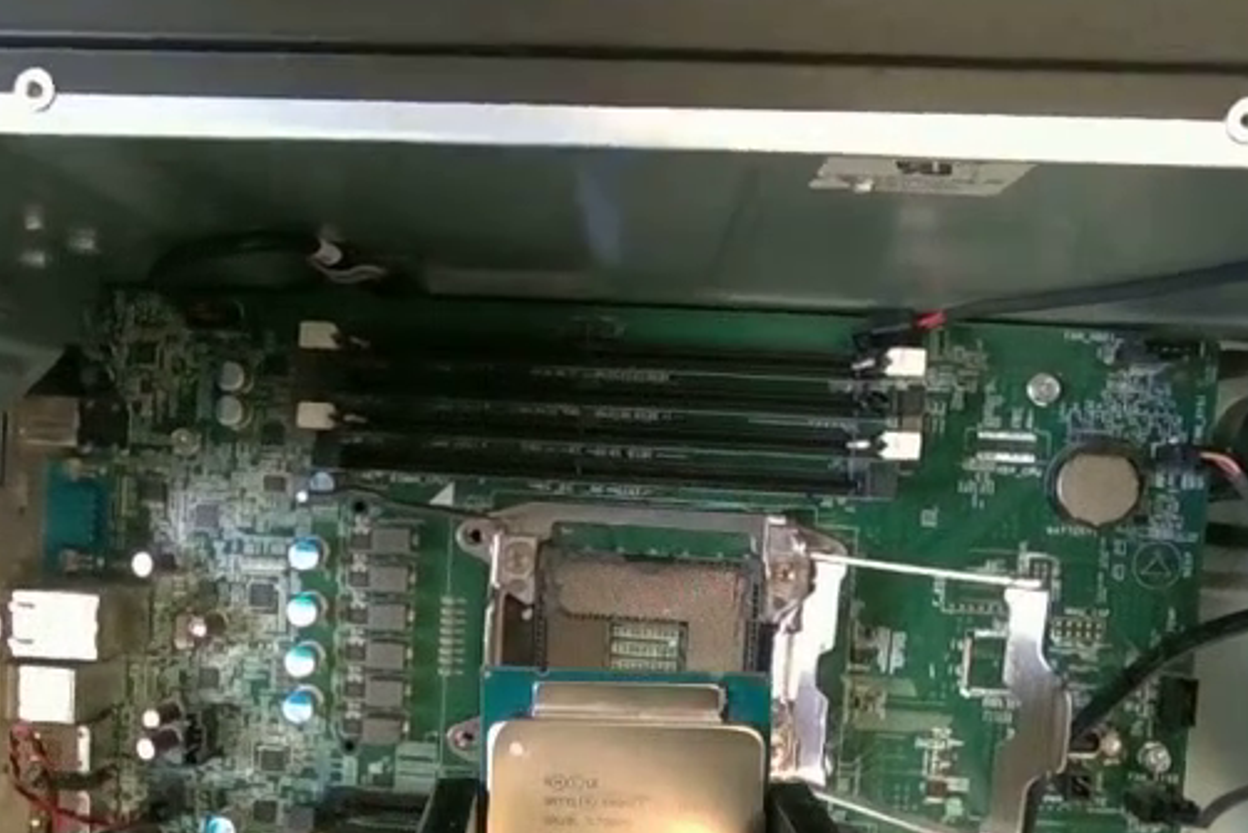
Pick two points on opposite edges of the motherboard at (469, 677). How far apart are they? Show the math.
True size ≈ 30.6 cm
Edges: (10, 653), (1192, 716)
Size in the image = √((1192 - 10)² + (716 - 653)²) = 1184 px
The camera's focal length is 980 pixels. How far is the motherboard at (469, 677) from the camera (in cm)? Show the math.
Depth = focal length × true size / size in the image = 980 × 30.6 / 1184 = 25.3 cm
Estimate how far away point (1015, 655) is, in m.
0.213
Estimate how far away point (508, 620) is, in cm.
26.5
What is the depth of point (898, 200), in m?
0.164
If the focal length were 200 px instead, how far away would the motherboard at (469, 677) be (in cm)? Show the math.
Depth = focal length × true size / size in the image = 200 × 30.6 / 1184 = 5.2 cm
